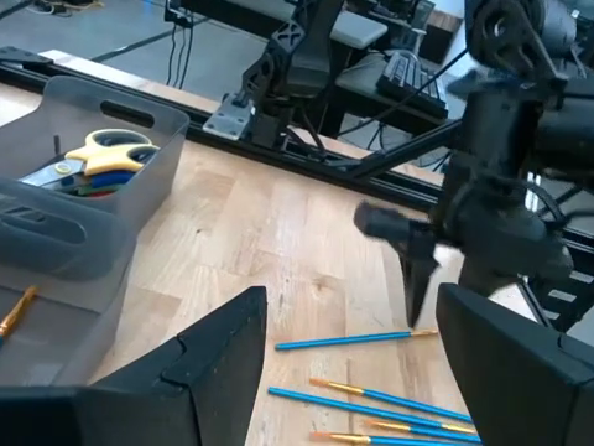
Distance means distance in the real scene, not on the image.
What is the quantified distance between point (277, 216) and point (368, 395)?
9.01 inches

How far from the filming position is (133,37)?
3.698 metres

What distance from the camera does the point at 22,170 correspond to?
0.384 meters

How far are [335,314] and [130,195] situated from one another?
0.647 feet

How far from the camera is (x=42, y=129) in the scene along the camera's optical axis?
1.324 feet

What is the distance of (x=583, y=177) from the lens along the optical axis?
259 millimetres

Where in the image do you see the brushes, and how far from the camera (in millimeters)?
(381,395), 298 millimeters

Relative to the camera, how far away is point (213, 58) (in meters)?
3.256

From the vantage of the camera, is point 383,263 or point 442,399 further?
point 383,263

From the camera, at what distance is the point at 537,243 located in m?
0.261

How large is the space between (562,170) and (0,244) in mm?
389

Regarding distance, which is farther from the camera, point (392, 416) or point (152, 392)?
point (392, 416)

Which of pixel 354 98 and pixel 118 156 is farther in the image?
pixel 354 98

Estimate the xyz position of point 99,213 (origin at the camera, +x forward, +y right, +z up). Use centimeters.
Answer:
(25.5, -12.3, 0.6)

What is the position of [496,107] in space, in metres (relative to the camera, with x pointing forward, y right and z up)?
(0.285, 0.145, 0.084)

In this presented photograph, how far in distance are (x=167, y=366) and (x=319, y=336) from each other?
0.923 feet

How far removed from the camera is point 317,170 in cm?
56.4

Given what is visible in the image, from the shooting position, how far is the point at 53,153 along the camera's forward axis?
42.6cm
